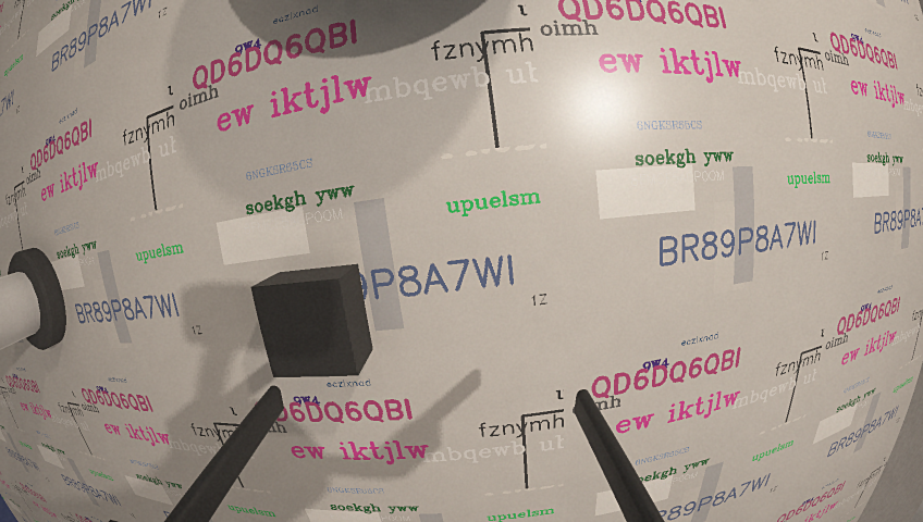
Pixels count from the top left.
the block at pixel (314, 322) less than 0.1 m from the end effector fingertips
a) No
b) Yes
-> b
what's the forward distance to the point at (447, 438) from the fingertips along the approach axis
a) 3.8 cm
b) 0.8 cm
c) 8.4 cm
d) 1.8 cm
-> c
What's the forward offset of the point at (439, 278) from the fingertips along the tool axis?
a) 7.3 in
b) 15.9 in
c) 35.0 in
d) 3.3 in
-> d
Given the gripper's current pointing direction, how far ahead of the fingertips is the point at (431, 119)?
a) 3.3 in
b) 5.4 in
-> a
